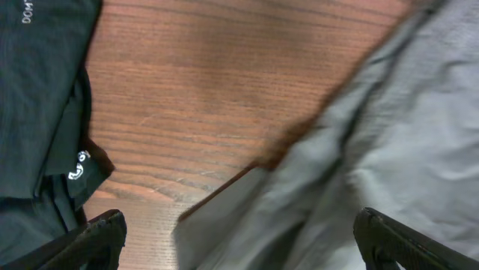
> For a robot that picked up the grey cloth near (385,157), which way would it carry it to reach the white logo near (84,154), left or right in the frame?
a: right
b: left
b
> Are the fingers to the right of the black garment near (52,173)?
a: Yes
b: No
a
